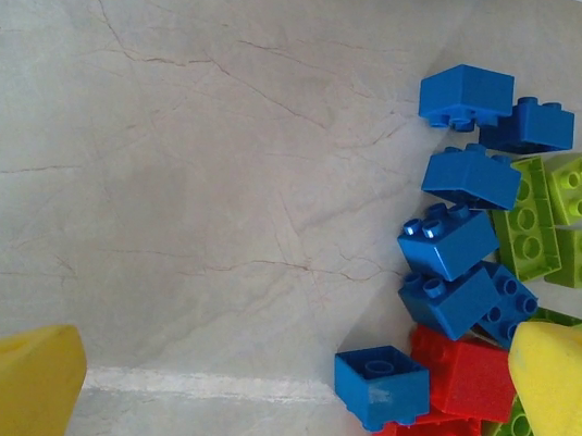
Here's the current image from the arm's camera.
- I'd like the distance from the camera to the hollow-side-up blue brick at column 382, row 385. Answer in inches.
- 6.9 in
- I'd like to know the width of the hollow-side-up blue brick at column 382, row 385. Answer in inches.
- 1.7 in
